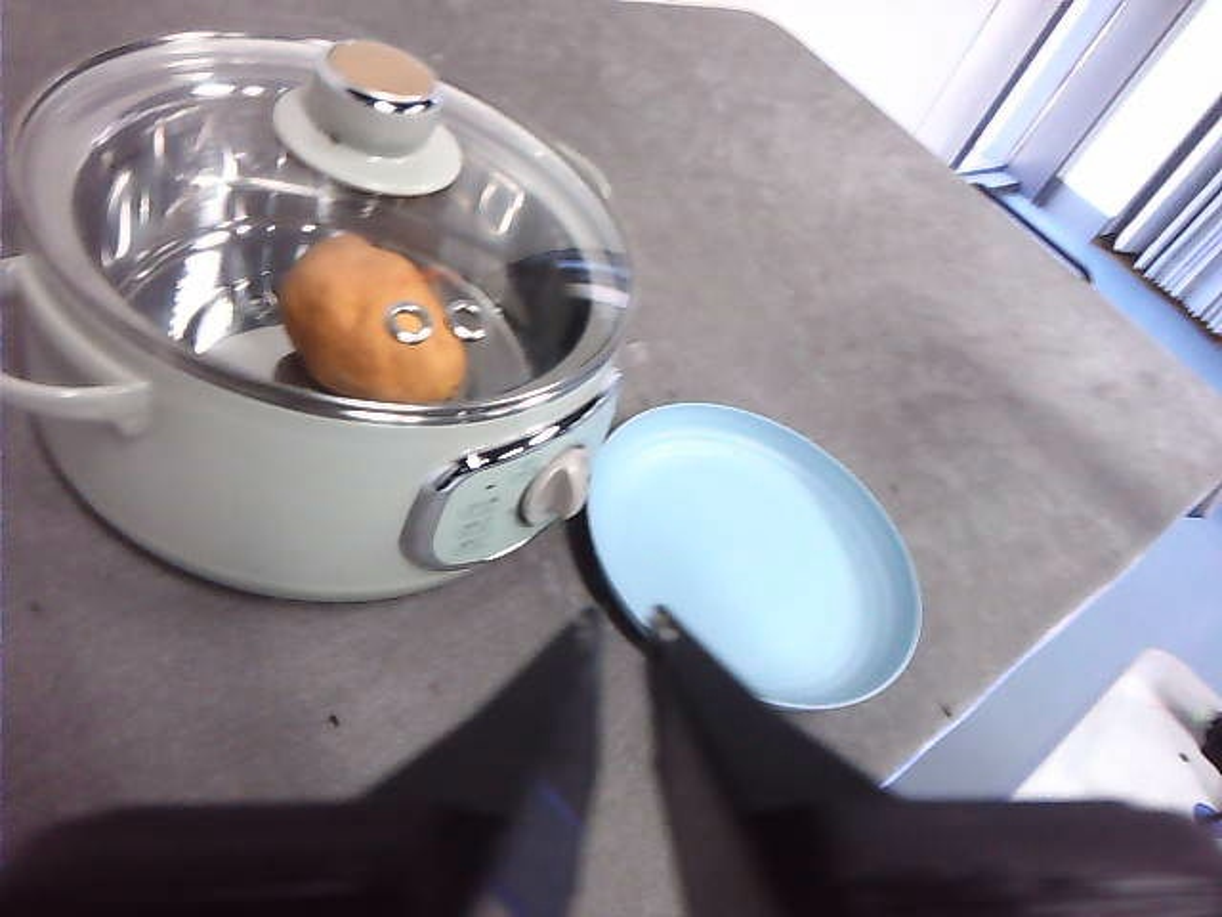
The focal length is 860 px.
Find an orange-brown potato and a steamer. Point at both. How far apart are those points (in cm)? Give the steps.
Orange-brown potato: pixel (373, 316), depth ≈ 36.2 cm
Steamer: pixel (251, 497), depth ≈ 31.2 cm
Difference in the image plane ≈ 7.9 cm
Depth difference = 36.2 - 31.2 = 5.0 cm
Total distance = √(difference in the image plane² + depth difference²) = √(7.9² + 5.0²) = 9.3 cm
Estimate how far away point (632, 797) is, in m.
0.380
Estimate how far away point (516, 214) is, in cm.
44.5
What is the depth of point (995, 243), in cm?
91.1
